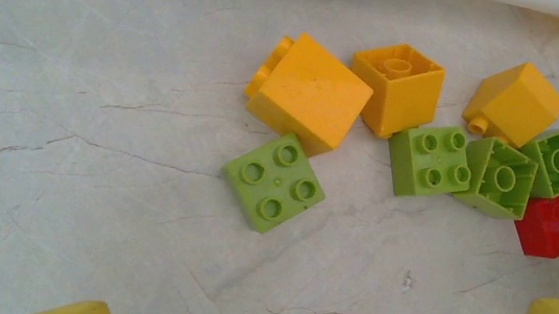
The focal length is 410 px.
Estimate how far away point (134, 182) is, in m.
0.166
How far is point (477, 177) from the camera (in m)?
0.198
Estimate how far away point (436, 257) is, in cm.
21.2
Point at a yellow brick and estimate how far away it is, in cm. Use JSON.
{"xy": [405, 79], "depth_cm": 17.8}
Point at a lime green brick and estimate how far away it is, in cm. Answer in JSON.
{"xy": [502, 171], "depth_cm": 20.8}
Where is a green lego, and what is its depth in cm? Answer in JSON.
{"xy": [272, 180], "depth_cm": 16.7}
